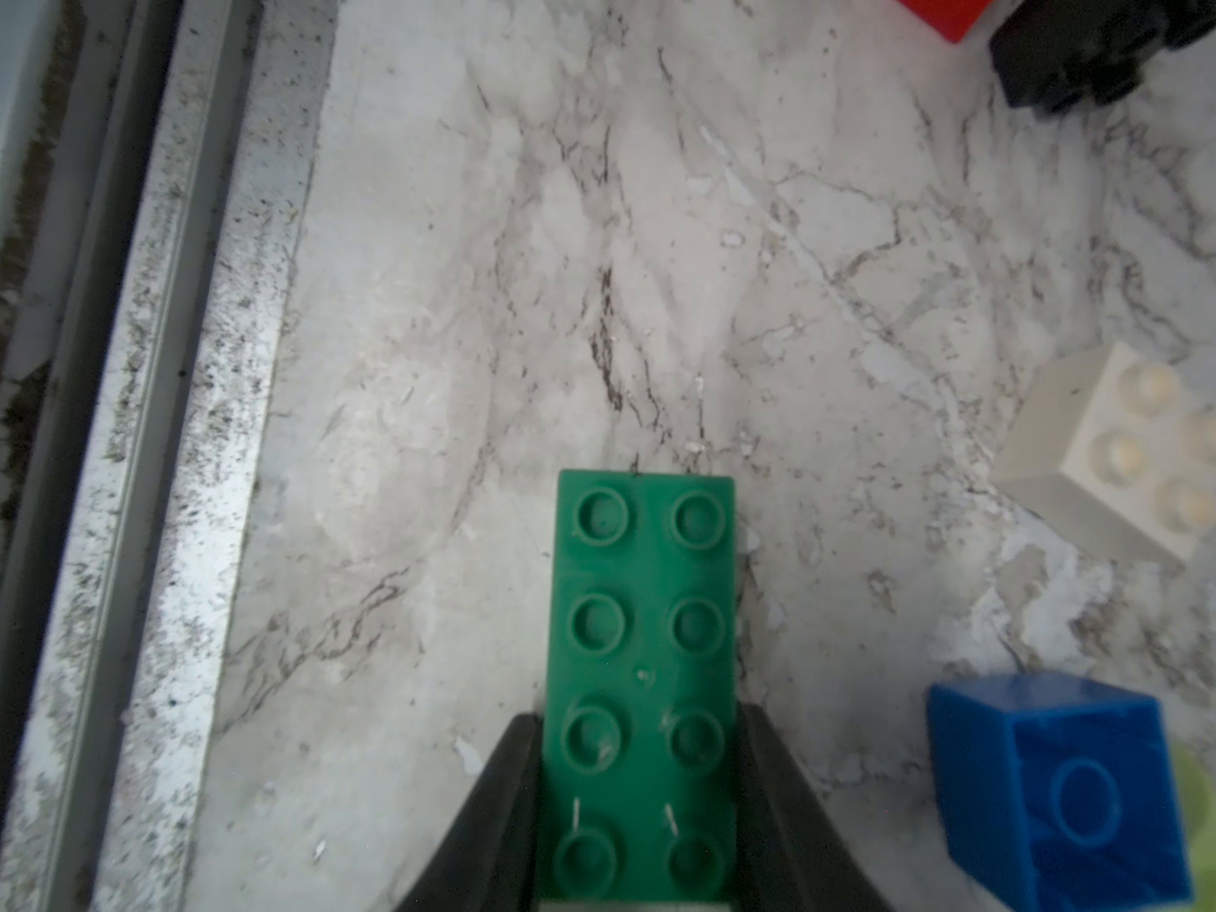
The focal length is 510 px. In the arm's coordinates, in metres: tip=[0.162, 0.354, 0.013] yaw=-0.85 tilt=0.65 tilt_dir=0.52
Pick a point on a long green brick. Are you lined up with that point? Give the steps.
Long green brick: pixel (644, 583)
Going straight down, the gripper lands at: (626, 744)
Gap right in the image ≈ 0.001 m
Gap up in the image ≈ 0.028 m
Image right, in the arm's axes = (cos(yaw), sin(yaw)) = (cos(-0.85), sin(-0.85)) = (0.660, -0.751)
Image up, in the arm's axes = (-sin(yaw), cos(yaw)) = (0.751, 0.660)
Move = gap right × image right + gap up × image up = 0.001 × (0.660, -0.751) + 0.028 × (0.751, 0.660) = (0.022, 0.018) m
Goal = tip + move = (0.162, 0.354) + (0.022, 0.018) = (0.184, 0.372) m
Distance to move = √(0.022² + 0.018²) = 0.028 m
Lined up (within 0.02 m)? 0.028 ≥ 0.02, so no
